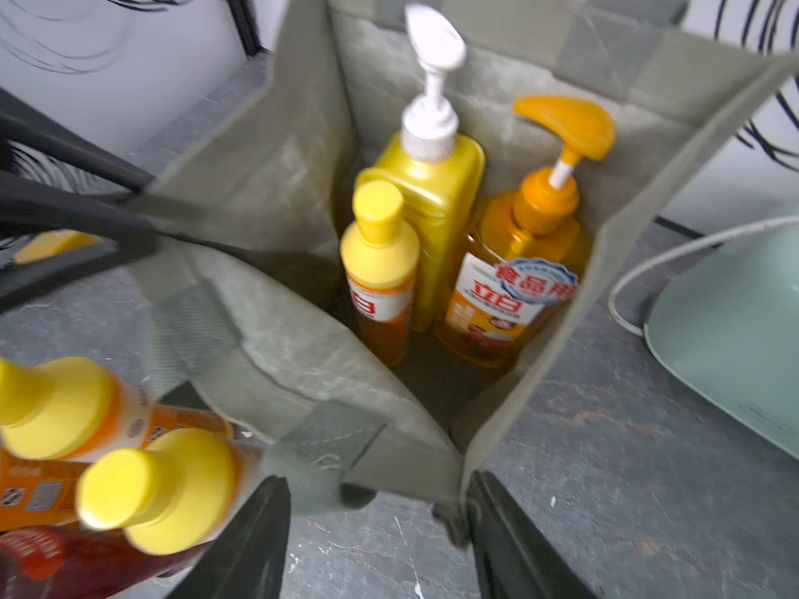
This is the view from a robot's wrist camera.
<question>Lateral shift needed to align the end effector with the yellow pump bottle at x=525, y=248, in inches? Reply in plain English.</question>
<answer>The sideways correction needed to align the end effector with the yellow pump bottle at x=525, y=248 is 4in to the right.</answer>
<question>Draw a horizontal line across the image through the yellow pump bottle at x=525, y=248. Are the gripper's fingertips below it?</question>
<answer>Yes.</answer>
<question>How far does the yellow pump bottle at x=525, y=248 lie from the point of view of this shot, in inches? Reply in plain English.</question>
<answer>Relative to the camera, the yellow pump bottle at x=525, y=248 sits at a depth of 9in.</answer>
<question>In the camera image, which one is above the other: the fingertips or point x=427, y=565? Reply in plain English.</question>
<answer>In the camera image, the fingertips are above point x=427, y=565.</answer>
